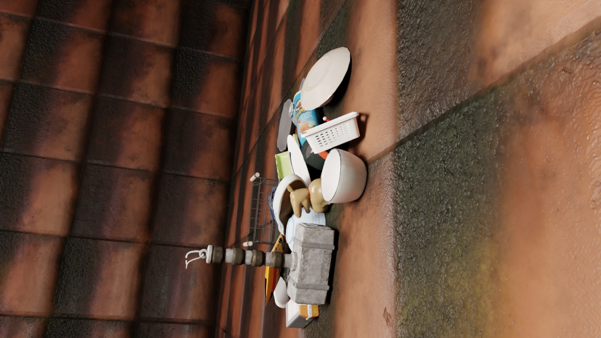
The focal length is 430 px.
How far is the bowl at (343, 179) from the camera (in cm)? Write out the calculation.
Endpoints: (338, 148), (338, 203)
Actual size: about 11.4 cm
Size in pixels = 203 - 148 = 55 px
Depth = focal length * actual size / size in pixels = 430 * 11.4 / 55 = 89.1 cm
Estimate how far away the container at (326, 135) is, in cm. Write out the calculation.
Endpoints: (301, 137), (359, 113)
Actual size: about 13.3 cm
Size in pixels = sqrt((359 - 301)^2 + (137 - 113)^2) = 63 px
Depth = focal length * actual size / size in pixels = 430 * 13.3 / 63 = 90.8 cm
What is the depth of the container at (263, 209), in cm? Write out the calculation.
Endpoints: (258, 172), (250, 246)
Actual size: about 25.0 cm
Size in pixels = sqrt((258 - 250)^2 + (246 - 172)^2) = 74 px
Depth = focal length * actual size / size in pixels = 430 * 25.0 / 74 = 145.3 cm
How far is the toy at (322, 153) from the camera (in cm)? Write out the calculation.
Endpoints: (324, 116), (318, 169)
Actual size: about 12.6 cm
Size in pixels = sqrt((324 - 318)^2 + (169 - 116)^2) = 53 px
Depth = focal length * actual size / size in pixels = 430 * 12.6 / 53 = 102.2 cm
